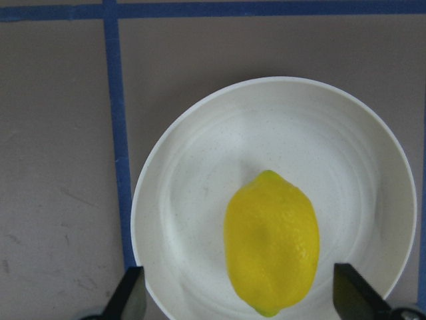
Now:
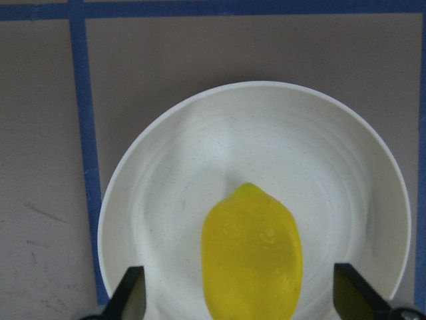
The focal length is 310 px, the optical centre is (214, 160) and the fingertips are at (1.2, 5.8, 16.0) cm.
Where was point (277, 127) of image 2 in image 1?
[293, 119]
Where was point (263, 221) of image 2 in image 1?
[284, 203]
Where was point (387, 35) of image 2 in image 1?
[395, 34]
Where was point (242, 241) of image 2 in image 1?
[265, 221]
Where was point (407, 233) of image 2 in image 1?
[413, 218]
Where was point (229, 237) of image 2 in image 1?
[253, 217]
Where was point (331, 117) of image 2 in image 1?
[344, 110]
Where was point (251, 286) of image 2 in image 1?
[273, 261]
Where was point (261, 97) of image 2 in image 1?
[280, 92]
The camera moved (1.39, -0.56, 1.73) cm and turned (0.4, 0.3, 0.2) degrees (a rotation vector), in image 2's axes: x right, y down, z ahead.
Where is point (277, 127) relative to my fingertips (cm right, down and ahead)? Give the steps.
Same point in image 1: (293, 119)
Lens distortion: small
Corrected for the turn = (293, 119) rotated by (-0.4, -0.3, -0.2) degrees = (291, 121)
Disparity in x = 291 - 277 = 14 px
Pixels from centre = 291 - 214 = 77 px
Depth = (focal length * move right - pixels from centre * move ahead) / disparity = (310 * 1.39 - 77 * 1.73) / 14 = (430.9 - 133.21) / 14 = 297.69 / 14 = 21.3 cm
Right of the camera = (x - centre x) * depth / focal length = (277 - 214) * 21.3 / 310 = 4.3 cm
Down from the camera = (y - centre y) * depth / focal length = (127 - 160) * 21.3 / 310 = -2.3 cm
From the fingertips = (right, down, depth) - fingertips = (4.3, -2.3, 21.3) - (1.2, 5.8, 16.0) = (3.1, -8.1, 5.3) cm
Between the fingers? no
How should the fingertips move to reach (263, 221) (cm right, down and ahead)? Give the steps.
Same point in image 1: (284, 203)
Lens distortion: small
Corrected for the turn = (284, 203) rotated by (-0.4, -0.3, -0.2) degrees = (283, 205)
Disparity in x = 283 - 263 = 20 px
Pixels from centre = 283 - 214 = 69 px
Depth = (focal length * move right - pixels from centre * move ahead) / disparity = (310 * 1.39 - 69 * 1.73) / 20 = (430.9 - 119.37) / 20 = 311.53 / 20 = 15.6 cm
Right of the camera = (x - centre x) * depth / focal length = (263 - 214) * 15.6 / 310 = 2.5 cm
Down from the camera = (y - centre y) * depth / focal length = (221 - 160) * 15.6 / 310 = 3.1 cm
From the fingertips = (right, down, depth) - fingertips = (2.5, 3.1, 15.6) - (1.2, 5.8, 16.0) = (1.3, -2.7, -0.4) cm
Between the fingers? no
